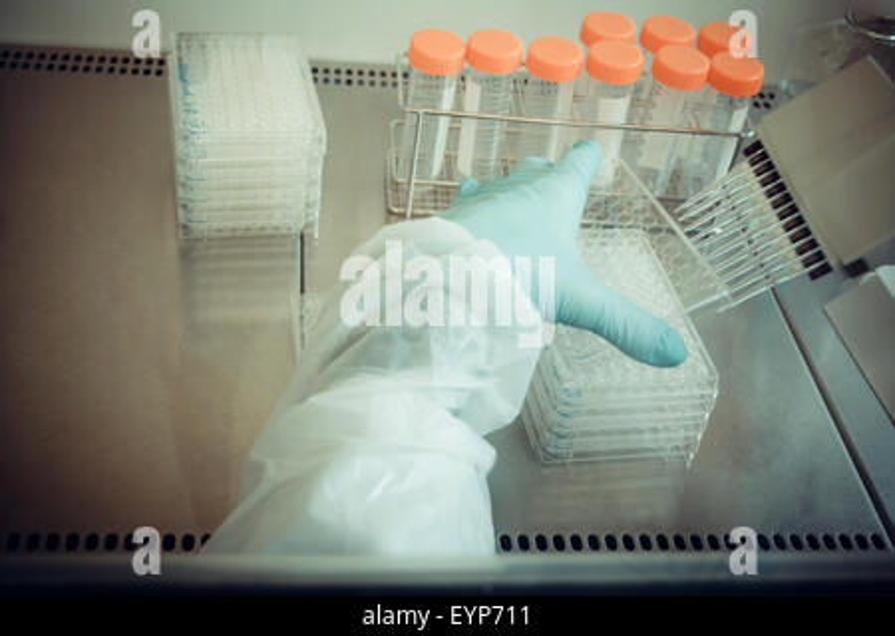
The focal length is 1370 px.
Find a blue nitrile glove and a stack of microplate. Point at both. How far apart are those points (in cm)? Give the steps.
Blue nitrile glove: at (553, 233), depth ≈ 69.8 cm
Stack of microplate: at (613, 380), depth ≈ 65.9 cm
Difference across the image ≈ 7.8 cm
Depth difference = 69.8 - 65.9 = 3.9 cm
Straight-line distance = √(difference across the image² + depth difference²) = √(7.8² + 3.9²) = 8.7 cm
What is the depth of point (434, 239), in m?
0.660
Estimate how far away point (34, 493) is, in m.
0.641
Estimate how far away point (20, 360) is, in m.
0.695
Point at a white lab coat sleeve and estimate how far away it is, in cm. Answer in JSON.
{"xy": [388, 418], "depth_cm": 61.7}
